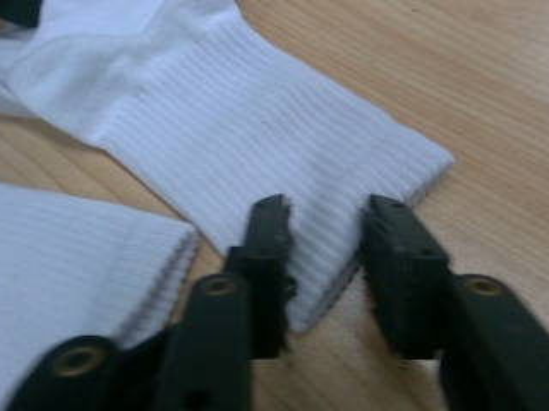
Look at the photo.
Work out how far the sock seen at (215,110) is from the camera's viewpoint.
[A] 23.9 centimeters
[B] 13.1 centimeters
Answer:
[B]
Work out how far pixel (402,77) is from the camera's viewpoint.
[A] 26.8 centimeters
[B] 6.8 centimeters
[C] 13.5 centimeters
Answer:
[C]
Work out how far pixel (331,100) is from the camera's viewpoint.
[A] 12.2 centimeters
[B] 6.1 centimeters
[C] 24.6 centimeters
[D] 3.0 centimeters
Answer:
[A]
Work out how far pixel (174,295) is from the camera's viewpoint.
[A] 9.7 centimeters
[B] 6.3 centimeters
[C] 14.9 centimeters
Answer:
[A]
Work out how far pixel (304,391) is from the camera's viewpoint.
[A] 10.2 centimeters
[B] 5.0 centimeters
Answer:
[A]
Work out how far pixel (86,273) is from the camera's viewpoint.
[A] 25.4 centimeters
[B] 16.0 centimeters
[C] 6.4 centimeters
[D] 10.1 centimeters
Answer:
[D]
